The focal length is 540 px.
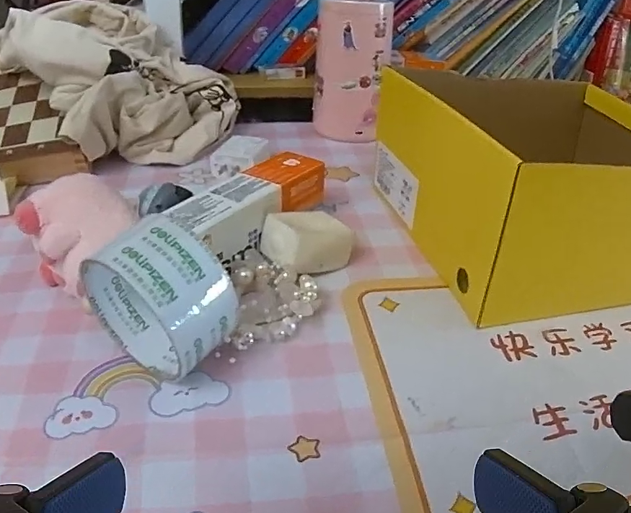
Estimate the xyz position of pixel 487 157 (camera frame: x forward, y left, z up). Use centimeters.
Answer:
(30.5, -10.1, 6.0)

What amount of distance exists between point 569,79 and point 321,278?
2.042 feet

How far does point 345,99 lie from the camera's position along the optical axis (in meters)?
0.574

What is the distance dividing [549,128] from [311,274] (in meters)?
0.307

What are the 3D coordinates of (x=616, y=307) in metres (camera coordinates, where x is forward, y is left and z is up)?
(0.367, -0.231, -0.032)

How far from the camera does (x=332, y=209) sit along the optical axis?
462 mm

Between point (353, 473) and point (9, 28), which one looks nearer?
point (353, 473)

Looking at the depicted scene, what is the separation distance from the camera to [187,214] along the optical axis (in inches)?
13.37

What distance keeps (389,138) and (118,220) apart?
23.6cm

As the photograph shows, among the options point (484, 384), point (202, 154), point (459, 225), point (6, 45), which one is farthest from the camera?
point (202, 154)

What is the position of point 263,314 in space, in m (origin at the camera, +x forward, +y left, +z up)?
(0.319, 0.031, -0.034)

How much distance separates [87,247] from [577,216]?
29.9 cm

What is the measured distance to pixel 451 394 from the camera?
0.290m

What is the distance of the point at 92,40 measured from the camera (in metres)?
0.485

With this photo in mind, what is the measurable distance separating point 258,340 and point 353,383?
2.52 inches

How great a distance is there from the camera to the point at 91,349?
0.306 m

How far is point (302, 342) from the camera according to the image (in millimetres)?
321

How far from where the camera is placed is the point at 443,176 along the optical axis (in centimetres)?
36.3

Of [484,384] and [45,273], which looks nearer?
[484,384]

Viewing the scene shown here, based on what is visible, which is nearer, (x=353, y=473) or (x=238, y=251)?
(x=353, y=473)

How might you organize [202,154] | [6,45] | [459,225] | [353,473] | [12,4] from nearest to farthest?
[353,473]
[459,225]
[6,45]
[202,154]
[12,4]

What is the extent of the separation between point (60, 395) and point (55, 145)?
11.54 inches

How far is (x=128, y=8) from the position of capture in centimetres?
55.7
